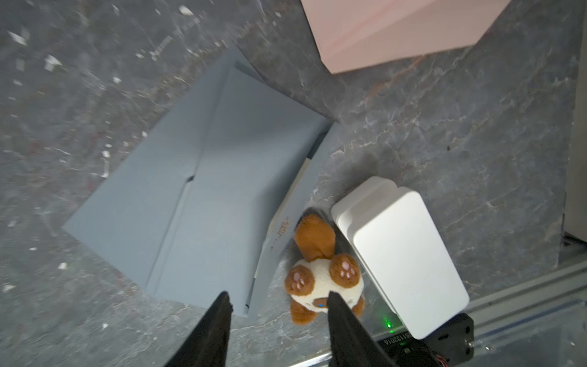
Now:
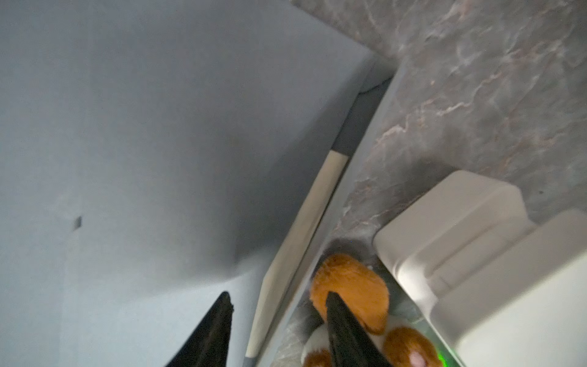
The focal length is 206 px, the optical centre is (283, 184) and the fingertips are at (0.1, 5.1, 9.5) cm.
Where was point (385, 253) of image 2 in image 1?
[335, 216]
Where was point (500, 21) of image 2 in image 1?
[384, 108]
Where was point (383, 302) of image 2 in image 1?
[332, 239]
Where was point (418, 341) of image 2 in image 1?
[347, 257]
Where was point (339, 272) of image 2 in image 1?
[310, 222]
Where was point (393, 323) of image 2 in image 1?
[337, 252]
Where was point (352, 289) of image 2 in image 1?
[316, 231]
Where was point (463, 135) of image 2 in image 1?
[374, 157]
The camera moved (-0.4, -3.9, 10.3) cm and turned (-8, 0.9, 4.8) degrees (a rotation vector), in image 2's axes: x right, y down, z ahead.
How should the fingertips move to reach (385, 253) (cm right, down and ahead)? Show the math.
Match in image 1: (335, 216)
Lens distortion: small
Corrected for the turn = (335, 216) rotated by (8, -0.9, -4.8) degrees = (332, 183)
Disparity in y = 183 - 253 = -70 px
Pixels from centre = 183 - 184 = -1 px
Depth = (focal length · move down - pixels from centre · move ahead) / disparity = (206 · (-3.9) - (-1) · 10.3) / (-70) = (-803.4 - (-10.3)) / (-70) = -793.1 / (-70) = 11.3 cm
Right of the camera ≈ 5.7 cm
Down from the camera ≈ 3.6 cm
From the fingertips = (right, down, depth) - fingertips = (5.7, 3.6, 11.3) - (0.1, 5.1, 9.5) = (5.6, -1.5, 1.8) cm
If I closed now, would that point be between the fingertips? no
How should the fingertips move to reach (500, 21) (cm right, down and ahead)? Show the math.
Match in image 1: (384, 108)
Lens distortion: small
Corrected for the turn = (384, 108) rotated by (8, -0.9, -4.8) degrees = (378, 65)
Disparity in x = 378 - 500 = -122 px
Pixels from centre = 378 - 283 = 95 px
Depth = (focal length · move right - pixels from centre · move ahead) / disparity = (206 · (-0.4) - 95 · 10.3) / (-122) = (-82.4 - 978.5) / (-122) = -1060.9 / (-122) = 8.7 cm
Right of the camera ≈ 9.2 cm
Down from the camera ≈ -6.4 cm
From the fingertips = (right, down, depth) - fingertips = (9.2, -6.4, 8.7) - (0.1, 5.1, 9.5) = (9.1, -11.5, -0.8) cm
If I closed now, would that point be between the fingertips? no
